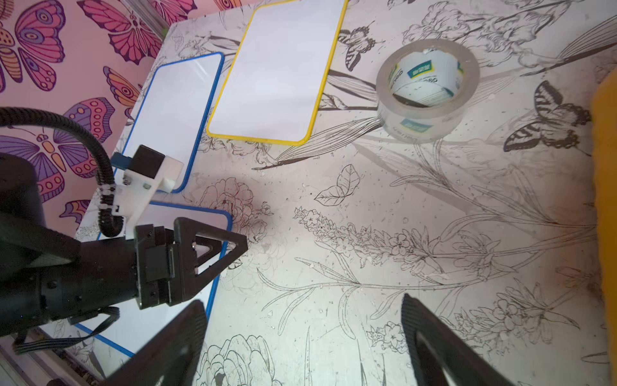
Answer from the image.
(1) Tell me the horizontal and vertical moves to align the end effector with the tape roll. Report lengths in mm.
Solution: Right 164 mm, up 85 mm
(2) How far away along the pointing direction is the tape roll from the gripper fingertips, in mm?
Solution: 255 mm
